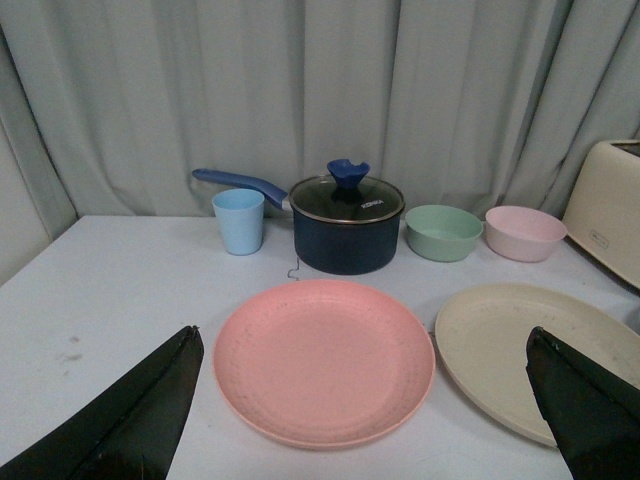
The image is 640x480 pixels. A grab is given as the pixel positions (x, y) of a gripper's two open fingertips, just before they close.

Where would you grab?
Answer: [[348, 413], [364, 474]]

